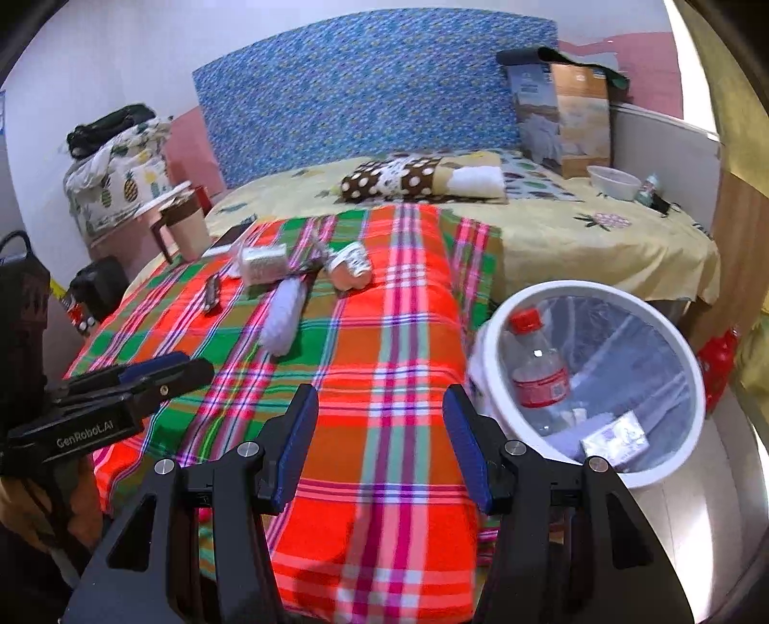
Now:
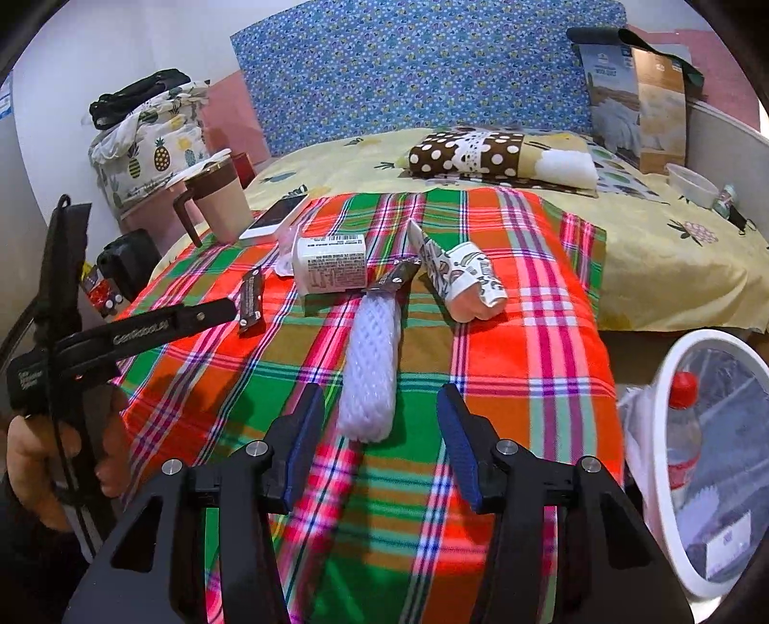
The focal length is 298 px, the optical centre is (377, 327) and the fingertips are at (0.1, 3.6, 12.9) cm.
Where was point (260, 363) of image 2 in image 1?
[218, 329]
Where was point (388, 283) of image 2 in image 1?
[298, 272]
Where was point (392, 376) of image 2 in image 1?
[291, 315]
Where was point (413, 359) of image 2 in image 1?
[311, 312]
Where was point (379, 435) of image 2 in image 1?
[284, 350]
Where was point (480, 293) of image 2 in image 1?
[349, 268]
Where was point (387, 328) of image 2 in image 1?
[292, 294]
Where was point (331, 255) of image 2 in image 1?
[263, 257]
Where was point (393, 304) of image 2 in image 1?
[299, 281]
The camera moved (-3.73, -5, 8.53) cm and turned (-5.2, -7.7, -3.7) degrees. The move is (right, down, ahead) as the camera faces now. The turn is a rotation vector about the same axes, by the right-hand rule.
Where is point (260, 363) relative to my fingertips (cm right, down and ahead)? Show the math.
Match in image 1: (218, 329)
Lens distortion: noticeable, but triangulation still works here
Without the rotation = (218, 329) rotated by (5.2, 7.7, 3.7) degrees = (267, 294)
Disparity in y = 294 − 363 = -69 px
Pixels from centre = 294 − 327 = -33 px
Depth = (focal length × move down − pixels from centre × move ahead) / disparity = (298 × (-5) − (-33) × 8.53) / (-69) = (-1490 − (-281.49)) / (-69) = -1208.51 / (-69) = 17.5 cm
Right of the camera ≈ -7.4 cm
Down from the camera ≈ 2.2 cm
From the fingertips = (right, down, depth) − fingertips = (-7.4, 2.2, 17.5) − (0.1, 3.6, 12.9) = (-7.5, -1.4, 4.6) cm
Between the fingers? no
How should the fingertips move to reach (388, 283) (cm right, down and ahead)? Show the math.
Match in image 1: (298, 272)
Lens distortion: too large to triangulate
Depth ≈ 17.1 cm
Right of the camera = (x − centre x) × depth / focal length = (388 − 377) × 17.1 / 298 = 0.6 cm
Down from the camera = (y − centre y) × depth / focal length = (283 − 327) × 17.1 / 298 = -2.5 cm
From the fingertips = (right, down, depth) − fingertips = (0.6, -2.5, 17.1) − (0.1, 3.6, 12.9) = (0.5, -6.1, 4.2) cm
Between the fingers? no
